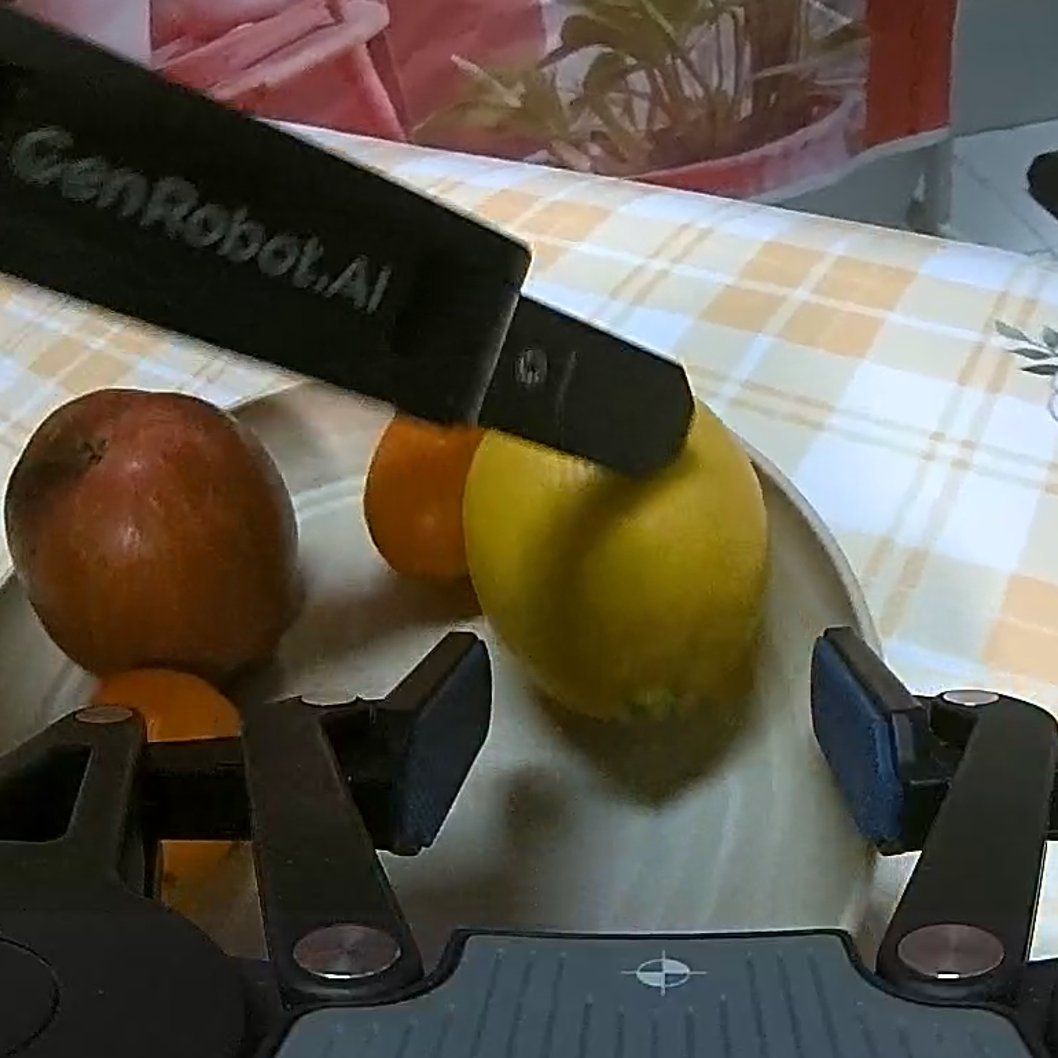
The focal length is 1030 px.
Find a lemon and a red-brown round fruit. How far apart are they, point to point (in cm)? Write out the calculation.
Lemon: at (614, 575), depth ≈ 15.3 cm
Red-brown round fruit: at (151, 535), depth ≈ 17.2 cm
Difference across the image ≈ 8.7 cm
Depth difference = 17.2 - 15.3 = 1.9 cm
Distance = √(difference across the image² + depth difference²) = √(8.7² + 1.9²) = 8.9 cm
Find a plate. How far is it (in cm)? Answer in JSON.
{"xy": [838, 592], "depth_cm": 17.7}
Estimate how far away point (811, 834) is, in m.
0.157
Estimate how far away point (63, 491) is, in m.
0.174
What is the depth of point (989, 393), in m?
0.251
